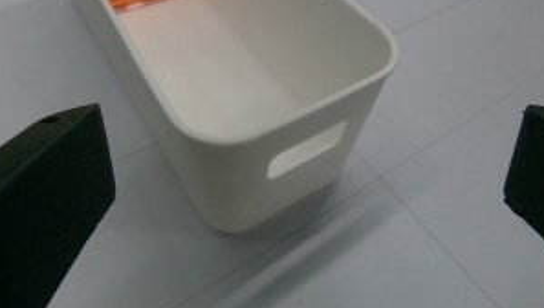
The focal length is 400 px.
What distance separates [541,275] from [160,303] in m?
0.194

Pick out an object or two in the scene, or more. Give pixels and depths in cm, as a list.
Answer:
- bin (262, 88): 26.4 cm

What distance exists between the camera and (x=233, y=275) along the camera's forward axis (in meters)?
0.196

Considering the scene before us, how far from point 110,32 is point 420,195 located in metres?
0.183

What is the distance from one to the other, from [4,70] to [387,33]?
24.9 cm

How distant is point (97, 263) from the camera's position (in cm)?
19.7

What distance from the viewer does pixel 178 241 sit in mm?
205

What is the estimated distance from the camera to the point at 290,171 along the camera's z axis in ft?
0.566

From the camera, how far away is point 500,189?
0.232 meters

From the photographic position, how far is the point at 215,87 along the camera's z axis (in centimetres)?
26.4

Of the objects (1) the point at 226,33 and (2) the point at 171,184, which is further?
(1) the point at 226,33

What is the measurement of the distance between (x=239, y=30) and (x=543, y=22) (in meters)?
0.257

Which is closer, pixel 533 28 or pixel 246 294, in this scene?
pixel 246 294

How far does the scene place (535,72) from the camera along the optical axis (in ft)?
0.952

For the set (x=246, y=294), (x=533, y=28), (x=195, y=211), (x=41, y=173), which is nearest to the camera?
(x=41, y=173)

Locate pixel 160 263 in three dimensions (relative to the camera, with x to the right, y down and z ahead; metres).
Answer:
(-0.055, 0.054, 0.198)

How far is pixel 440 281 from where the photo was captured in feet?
0.653

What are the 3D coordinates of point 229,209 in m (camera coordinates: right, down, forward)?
(-0.018, 0.025, 0.175)
